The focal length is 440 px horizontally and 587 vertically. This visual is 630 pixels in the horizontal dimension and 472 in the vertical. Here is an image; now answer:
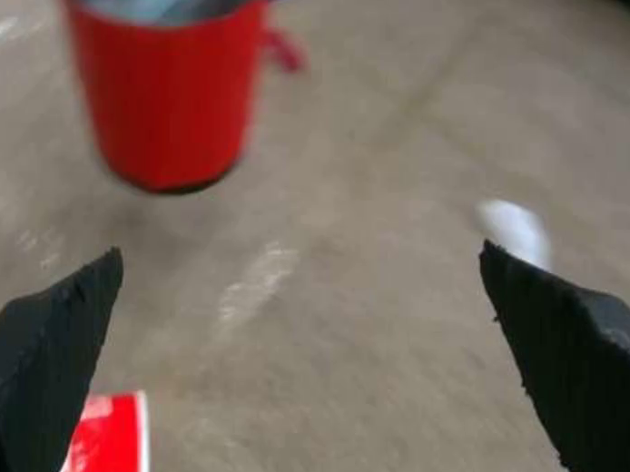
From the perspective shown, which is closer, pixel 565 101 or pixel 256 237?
pixel 256 237

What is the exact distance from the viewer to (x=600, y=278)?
0.722m

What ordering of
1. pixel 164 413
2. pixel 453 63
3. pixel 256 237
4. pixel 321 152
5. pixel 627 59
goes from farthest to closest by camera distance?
pixel 627 59 > pixel 453 63 > pixel 321 152 > pixel 256 237 > pixel 164 413

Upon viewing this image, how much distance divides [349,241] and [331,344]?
0.442ft

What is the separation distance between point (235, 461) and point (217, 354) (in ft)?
0.295

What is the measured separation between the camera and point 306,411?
454 millimetres

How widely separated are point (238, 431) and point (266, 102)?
17.15 inches

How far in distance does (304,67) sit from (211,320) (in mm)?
463

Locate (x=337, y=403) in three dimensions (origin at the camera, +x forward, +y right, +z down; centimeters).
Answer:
(47.0, 2.3, 13.4)

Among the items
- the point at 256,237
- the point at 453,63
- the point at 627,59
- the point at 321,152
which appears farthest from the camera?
the point at 627,59

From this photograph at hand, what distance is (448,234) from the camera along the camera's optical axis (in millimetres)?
677

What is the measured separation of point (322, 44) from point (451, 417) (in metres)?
0.592

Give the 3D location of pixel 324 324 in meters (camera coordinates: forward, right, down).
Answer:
(0.521, 0.010, 0.078)

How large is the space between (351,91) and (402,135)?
0.371ft

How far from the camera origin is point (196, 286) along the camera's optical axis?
19.61 inches

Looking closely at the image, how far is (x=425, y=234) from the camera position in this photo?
0.662 metres

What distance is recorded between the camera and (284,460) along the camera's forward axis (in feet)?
1.378

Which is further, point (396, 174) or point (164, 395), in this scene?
point (396, 174)

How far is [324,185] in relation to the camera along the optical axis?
65.7 centimetres

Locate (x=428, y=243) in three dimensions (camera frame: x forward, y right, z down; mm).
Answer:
(651, 160, 9)

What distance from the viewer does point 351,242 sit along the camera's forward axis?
1.999 feet

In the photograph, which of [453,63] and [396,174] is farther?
[453,63]

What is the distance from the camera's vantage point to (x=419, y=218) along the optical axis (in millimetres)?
677
